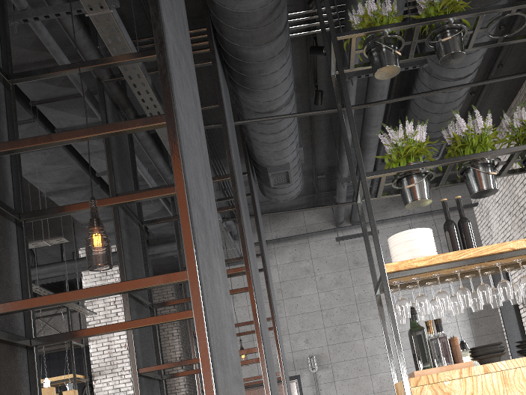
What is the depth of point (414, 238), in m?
4.87
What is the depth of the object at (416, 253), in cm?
487.3
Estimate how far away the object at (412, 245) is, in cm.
488.1
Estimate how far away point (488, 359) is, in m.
4.66
